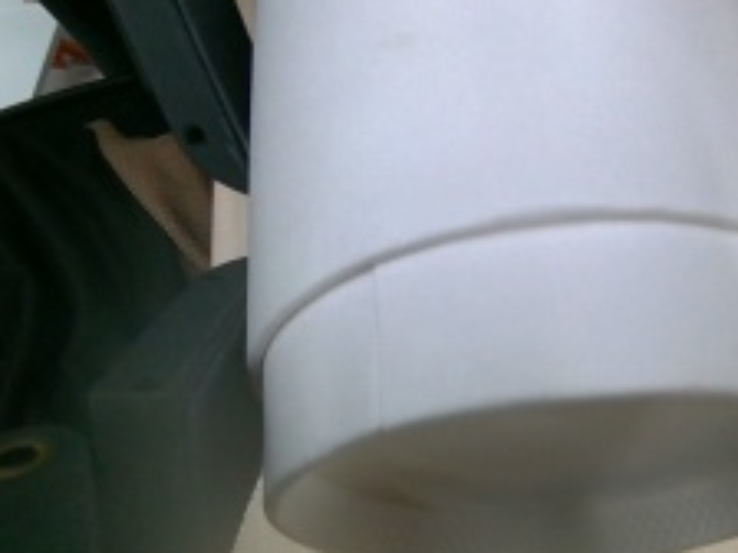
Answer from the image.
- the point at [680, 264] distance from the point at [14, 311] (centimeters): 26.6
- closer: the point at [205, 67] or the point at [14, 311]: point at [205, 67]
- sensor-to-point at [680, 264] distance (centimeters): 5.1
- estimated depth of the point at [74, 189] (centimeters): 31.8
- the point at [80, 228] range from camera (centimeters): 30.3
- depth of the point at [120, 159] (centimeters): 32.8
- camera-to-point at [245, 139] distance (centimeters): 10.4
